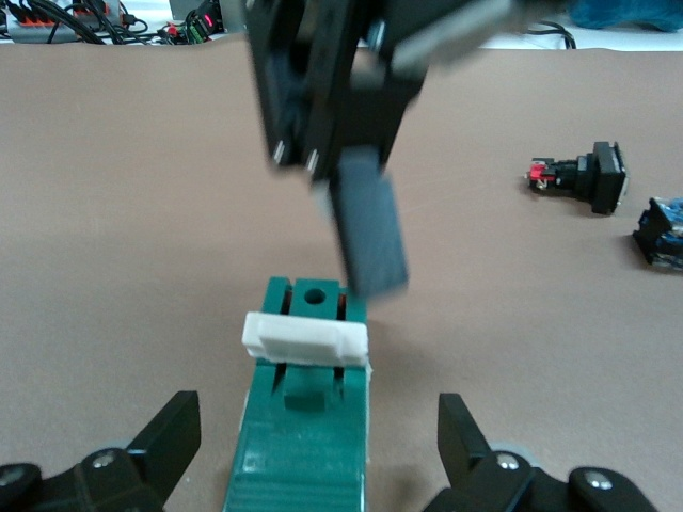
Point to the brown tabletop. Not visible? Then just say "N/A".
(129,212)

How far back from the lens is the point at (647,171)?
34.3 cm

